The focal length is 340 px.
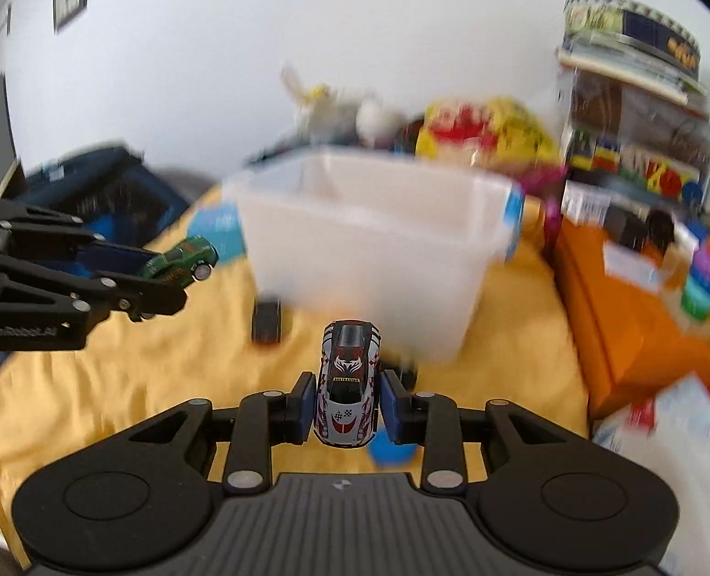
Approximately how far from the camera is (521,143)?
0.437 metres

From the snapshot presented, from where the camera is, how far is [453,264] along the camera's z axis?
0.753 ft

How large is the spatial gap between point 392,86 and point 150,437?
76.8cm

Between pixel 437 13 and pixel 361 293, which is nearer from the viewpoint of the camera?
pixel 361 293

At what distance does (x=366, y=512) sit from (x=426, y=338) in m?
0.242

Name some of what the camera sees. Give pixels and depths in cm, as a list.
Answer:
- yellow cloth [123, 382]: 25.8 cm

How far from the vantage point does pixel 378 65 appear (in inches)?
24.83

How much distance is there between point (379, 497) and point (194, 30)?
3.419 feet

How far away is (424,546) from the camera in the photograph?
0.130 ft

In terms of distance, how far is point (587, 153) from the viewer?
40.5 centimetres

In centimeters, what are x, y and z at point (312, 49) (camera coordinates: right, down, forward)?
(-9.5, -55.3, 64.4)

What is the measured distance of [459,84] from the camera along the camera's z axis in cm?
60.3

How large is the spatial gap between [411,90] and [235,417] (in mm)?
746

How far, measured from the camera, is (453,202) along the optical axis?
1.170 feet

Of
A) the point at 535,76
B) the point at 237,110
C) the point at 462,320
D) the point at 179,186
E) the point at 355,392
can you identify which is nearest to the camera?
the point at 355,392

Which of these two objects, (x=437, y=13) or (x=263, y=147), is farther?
(x=263, y=147)

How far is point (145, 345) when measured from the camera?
0.296m

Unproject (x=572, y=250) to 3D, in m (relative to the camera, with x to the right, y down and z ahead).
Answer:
(0.282, -0.051, 0.376)
